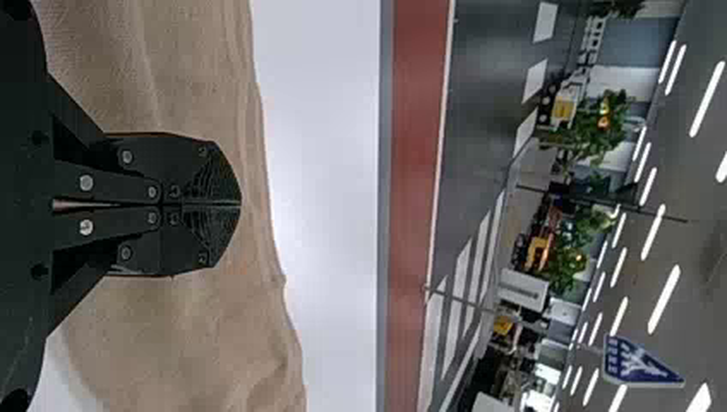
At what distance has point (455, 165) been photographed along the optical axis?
3.653 meters

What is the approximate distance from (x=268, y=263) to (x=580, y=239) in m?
12.296

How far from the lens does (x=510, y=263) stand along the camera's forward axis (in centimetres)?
885.9

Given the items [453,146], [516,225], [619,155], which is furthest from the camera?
[619,155]

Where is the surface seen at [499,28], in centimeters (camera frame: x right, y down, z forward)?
(144.0, -186.3, 390.4)

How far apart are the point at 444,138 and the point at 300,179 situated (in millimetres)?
3006

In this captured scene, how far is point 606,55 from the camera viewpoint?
1217.9cm

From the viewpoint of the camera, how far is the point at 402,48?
219.2 centimetres

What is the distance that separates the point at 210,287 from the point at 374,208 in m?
0.277

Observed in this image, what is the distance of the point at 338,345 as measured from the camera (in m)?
0.539

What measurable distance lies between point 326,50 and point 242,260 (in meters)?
0.215

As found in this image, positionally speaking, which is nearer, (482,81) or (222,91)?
(222,91)

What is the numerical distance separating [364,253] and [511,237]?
8396mm

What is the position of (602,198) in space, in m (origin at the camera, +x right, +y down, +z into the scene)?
(3.776, -0.097, 5.824)

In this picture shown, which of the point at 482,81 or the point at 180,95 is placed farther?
the point at 482,81

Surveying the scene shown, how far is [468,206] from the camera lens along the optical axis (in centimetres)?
453.5

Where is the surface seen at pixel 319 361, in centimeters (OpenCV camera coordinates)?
(-6.0, 21.4, 50.4)

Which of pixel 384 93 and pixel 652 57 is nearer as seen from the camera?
pixel 384 93

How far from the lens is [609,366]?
106.56 inches

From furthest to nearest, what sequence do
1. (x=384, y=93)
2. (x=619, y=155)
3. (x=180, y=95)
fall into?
1. (x=619, y=155)
2. (x=384, y=93)
3. (x=180, y=95)

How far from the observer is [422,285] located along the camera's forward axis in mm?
3697

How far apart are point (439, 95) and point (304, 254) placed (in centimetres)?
271.6

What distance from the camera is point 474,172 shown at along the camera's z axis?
14.342 feet
